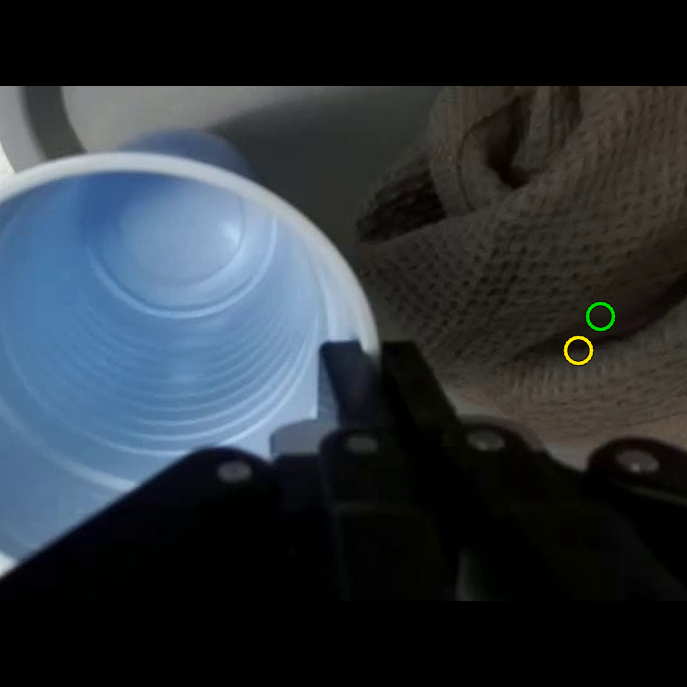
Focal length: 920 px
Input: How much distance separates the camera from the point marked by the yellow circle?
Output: about 28.0 cm
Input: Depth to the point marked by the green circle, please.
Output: about 26.6 cm
